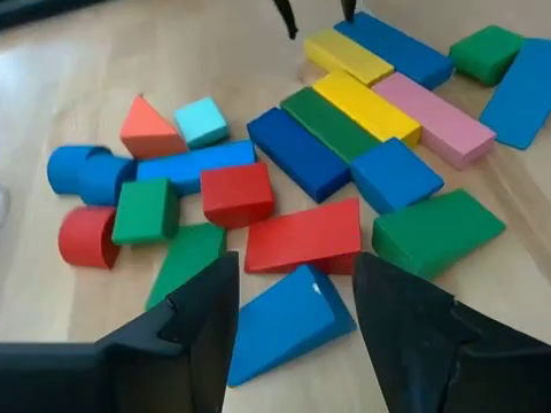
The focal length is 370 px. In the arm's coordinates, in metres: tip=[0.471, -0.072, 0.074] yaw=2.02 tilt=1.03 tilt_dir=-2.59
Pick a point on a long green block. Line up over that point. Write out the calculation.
Long green block: at (426, 235)
Spot straight below the gripper: (310, 336)
Gap right in the picture ≈ 0.055 m
Gap up in the picture ≈ 0.040 m
Picture right, in the arm's axes = (cos(yaw), sin(yaw)) = (cos(2.02), sin(2.02)) = (-0.434, 0.901)
Picture up, in the arm's axes = (-sin(yaw), cos(yaw)) = (-0.901, -0.434)
Move = gap right · picture right + gap up · picture up = 0.055 · (-0.434, 0.901) + 0.040 · (-0.901, -0.434) = (-0.060, 0.032) m
New position = tip + move = (0.471, -0.072) + (-0.060, 0.032) = (0.411, -0.040) m
Distance to move = √((-0.060)² + 0.032²) = 0.068 m
Lined up to begin with (within 0.02 m)? 0.068 ≥ 0.02, so no
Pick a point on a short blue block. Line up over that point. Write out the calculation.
Short blue block: at (296, 317)
Spot straight below the gripper: (310, 336)
Gap right in the picture ≈ -0.005 m
Gap up in the picture ≈ 0.009 m
Picture right, in the arm's axes = (cos(yaw), sin(yaw)) = (cos(2.02), sin(2.02)) = (-0.434, 0.901)
Picture up, in the arm's axes = (-sin(yaw), cos(yaw)) = (-0.901, -0.434)
Move = gap right · picture right + gap up · picture up = -0.005 · (-0.434, 0.901) + 0.009 · (-0.901, -0.434) = (-0.006, -0.008) m
New position = tip + move = (0.471, -0.072) + (-0.006, -0.008) = (0.465, -0.080) m
Distance to move = √((-0.006)² + (-0.008)²) = 0.010 m
Lined up to begin with (within 0.02 m)? 0.010 < 0.02, so yes
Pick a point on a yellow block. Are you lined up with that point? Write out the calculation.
Yellow block: at (334, 51)
Spot straight below the gripper: (310, 336)
Gap right in the picture ≈ 0.035 m
Gap up in the picture ≈ 0.196 m
Picture right, in the arm's axes = (cos(yaw), sin(yaw)) = (cos(2.02), sin(2.02)) = (-0.434, 0.901)
Picture up, in the arm's axes = (-sin(yaw), cos(yaw)) = (-0.901, -0.434)
Move = gap right · picture right + gap up · picture up = 0.035 · (-0.434, 0.901) + 0.196 · (-0.901, -0.434) = (-0.192, -0.054) m
New position = tip + move = (0.471, -0.072) + (-0.192, -0.054) = (0.279, -0.126) m
Distance to move = √((-0.192)² + (-0.054)²) = 0.199 m
Lined up (within 0.02 m)? 0.199 ≥ 0.02, so no
